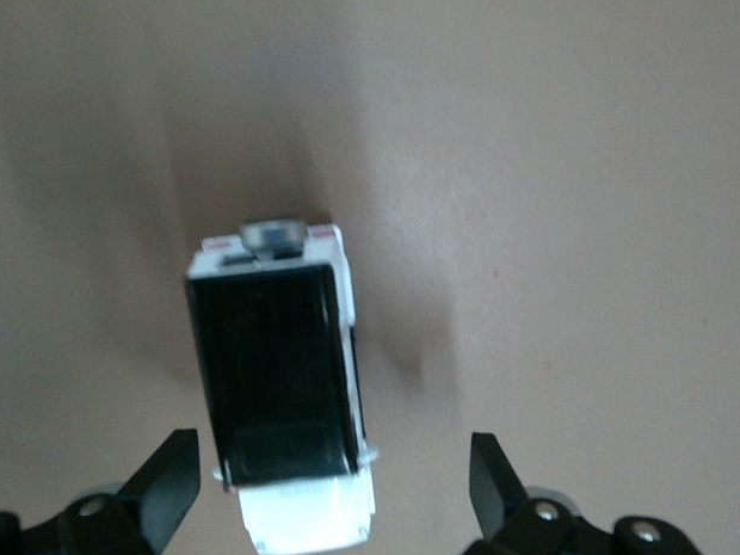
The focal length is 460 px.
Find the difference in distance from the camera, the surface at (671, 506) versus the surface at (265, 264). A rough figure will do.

The surface at (671, 506) is 83 millimeters farther back.

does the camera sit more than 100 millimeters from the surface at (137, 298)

yes

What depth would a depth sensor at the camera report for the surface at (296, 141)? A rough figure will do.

Close to 174 millimeters.

